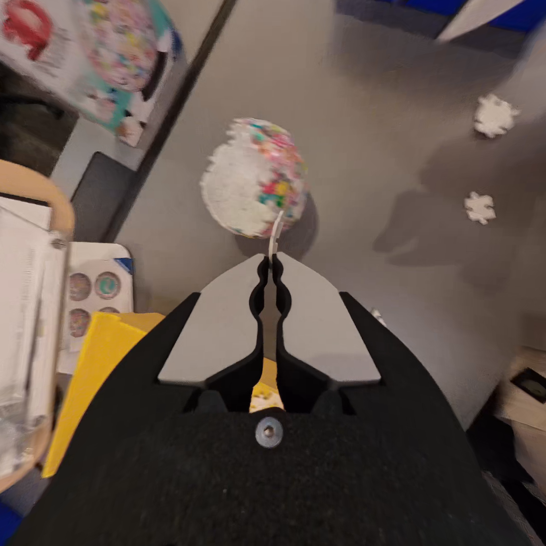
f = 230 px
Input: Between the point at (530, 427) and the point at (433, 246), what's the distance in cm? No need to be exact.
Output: Roughly 24cm.
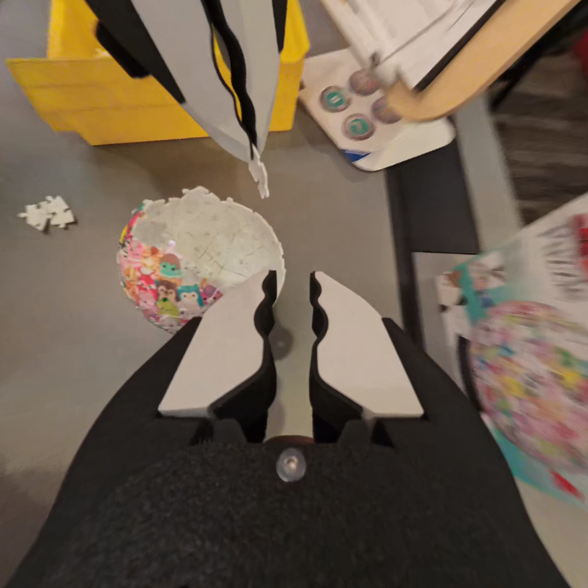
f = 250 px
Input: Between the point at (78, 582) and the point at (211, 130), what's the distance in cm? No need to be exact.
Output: Roughly 17cm.
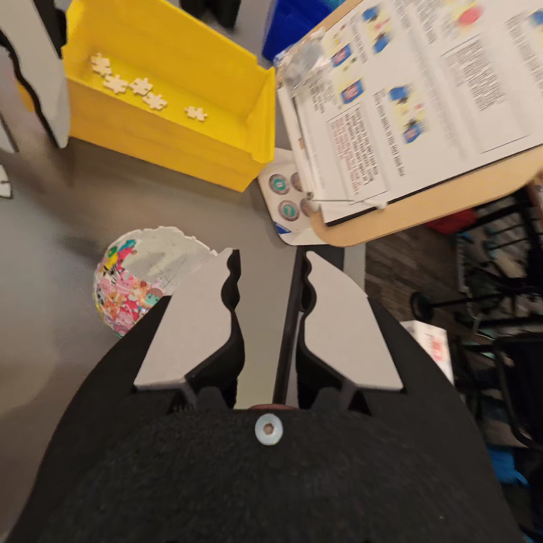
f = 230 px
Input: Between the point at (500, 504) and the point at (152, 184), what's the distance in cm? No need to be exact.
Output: Roughly 42cm.
